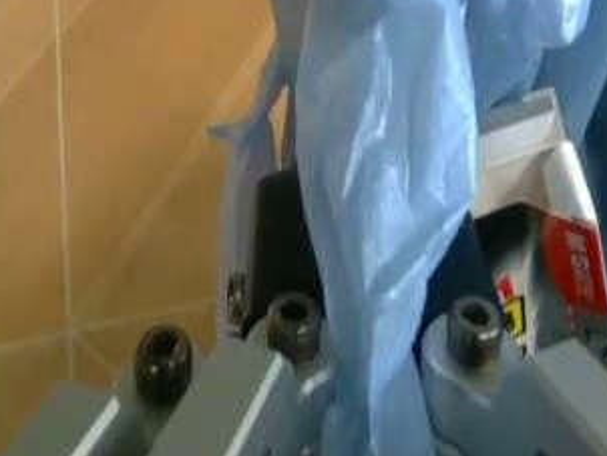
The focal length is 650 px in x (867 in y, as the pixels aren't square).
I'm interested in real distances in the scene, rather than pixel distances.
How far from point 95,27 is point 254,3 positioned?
0.461 feet

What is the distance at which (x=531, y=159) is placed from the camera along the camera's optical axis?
0.553 feet

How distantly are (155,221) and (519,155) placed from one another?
1.228 feet

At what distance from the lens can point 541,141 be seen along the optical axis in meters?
0.17

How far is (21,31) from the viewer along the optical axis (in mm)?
541

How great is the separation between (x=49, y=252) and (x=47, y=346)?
54 millimetres

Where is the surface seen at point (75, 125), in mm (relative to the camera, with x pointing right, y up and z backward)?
(-183, 62, -519)

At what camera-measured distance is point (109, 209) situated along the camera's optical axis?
49.9 centimetres

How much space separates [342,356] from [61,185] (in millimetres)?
447

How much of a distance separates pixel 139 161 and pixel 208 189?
0.06m

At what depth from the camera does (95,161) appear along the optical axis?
510mm

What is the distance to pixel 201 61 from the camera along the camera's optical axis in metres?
0.55

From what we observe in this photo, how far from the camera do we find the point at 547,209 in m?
0.18

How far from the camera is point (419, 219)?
0.09 metres

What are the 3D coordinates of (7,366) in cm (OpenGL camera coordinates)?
(-20.5, -7.1, -45.3)

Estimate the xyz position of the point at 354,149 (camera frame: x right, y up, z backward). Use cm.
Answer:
(0.7, 0.8, -8.8)

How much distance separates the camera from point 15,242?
0.48m
